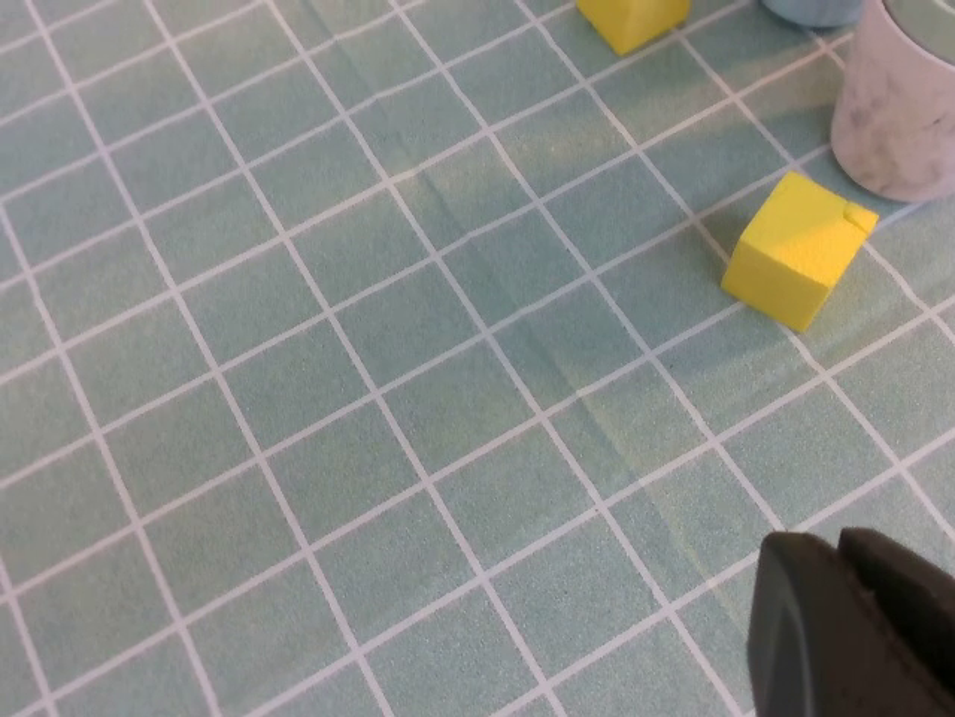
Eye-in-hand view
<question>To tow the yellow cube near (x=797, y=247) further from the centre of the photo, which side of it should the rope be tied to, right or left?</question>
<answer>Right.</answer>
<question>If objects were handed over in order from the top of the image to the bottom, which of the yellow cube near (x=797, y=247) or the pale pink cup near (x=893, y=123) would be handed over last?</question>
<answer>The yellow cube.</answer>
